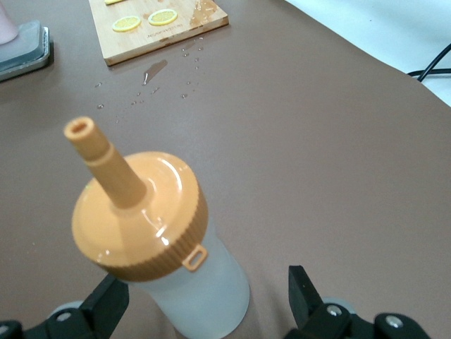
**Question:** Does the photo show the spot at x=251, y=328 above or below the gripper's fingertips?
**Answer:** below

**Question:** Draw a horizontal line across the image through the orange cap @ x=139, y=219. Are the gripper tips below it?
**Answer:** yes

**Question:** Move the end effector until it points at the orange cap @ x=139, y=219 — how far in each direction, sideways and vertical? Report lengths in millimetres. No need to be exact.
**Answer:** left: 22, then up: 49

